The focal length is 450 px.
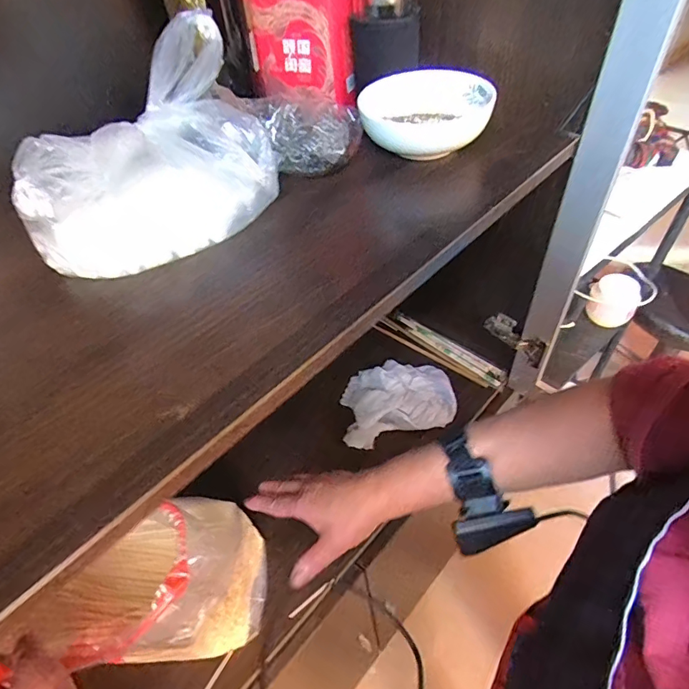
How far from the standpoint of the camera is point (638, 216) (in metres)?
1.027

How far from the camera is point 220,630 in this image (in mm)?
494

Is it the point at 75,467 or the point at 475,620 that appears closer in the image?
the point at 75,467

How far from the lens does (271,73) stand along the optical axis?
529mm

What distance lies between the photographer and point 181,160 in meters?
0.360

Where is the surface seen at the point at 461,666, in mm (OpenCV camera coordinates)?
(278, 764, 1079)

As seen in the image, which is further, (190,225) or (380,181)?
(380,181)

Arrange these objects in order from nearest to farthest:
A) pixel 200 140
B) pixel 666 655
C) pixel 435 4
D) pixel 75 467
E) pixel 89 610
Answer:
pixel 666 655
pixel 75 467
pixel 200 140
pixel 89 610
pixel 435 4

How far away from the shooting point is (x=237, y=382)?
286 mm

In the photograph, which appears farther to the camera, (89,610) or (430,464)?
(89,610)

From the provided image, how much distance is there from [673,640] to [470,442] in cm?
19.2

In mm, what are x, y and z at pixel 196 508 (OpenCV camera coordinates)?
(-157, 174, 482)

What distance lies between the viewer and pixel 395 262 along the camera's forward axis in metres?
0.409

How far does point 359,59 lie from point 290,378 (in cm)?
40.9

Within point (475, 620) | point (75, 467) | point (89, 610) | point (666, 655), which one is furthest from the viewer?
point (475, 620)

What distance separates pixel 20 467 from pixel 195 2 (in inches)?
16.65

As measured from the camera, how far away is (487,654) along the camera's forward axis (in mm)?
1073

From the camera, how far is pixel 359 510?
41.3cm

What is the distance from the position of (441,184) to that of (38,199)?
1.120 feet

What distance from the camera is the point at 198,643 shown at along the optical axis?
459mm

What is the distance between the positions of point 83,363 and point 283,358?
149 mm

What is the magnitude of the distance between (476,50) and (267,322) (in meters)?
0.466

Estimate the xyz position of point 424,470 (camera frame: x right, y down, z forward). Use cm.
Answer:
(7.0, 11.0, 39.7)
